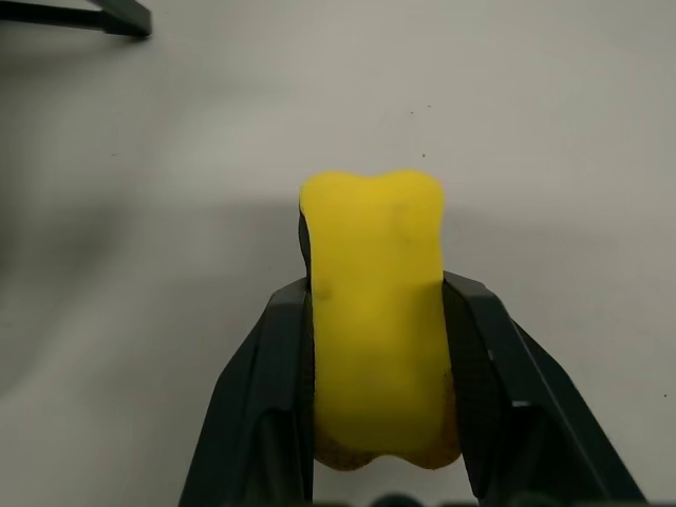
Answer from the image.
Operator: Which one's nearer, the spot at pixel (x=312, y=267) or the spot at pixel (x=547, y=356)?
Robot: the spot at pixel (x=547, y=356)
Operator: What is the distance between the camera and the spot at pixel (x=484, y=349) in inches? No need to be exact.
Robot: 3 in
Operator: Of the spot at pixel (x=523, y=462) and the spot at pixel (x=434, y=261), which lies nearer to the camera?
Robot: the spot at pixel (x=523, y=462)
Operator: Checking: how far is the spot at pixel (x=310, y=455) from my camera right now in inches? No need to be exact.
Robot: 3 in
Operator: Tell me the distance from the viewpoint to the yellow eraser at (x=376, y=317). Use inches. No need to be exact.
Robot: 3 in
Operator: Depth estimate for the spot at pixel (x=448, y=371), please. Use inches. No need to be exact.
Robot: 3 in
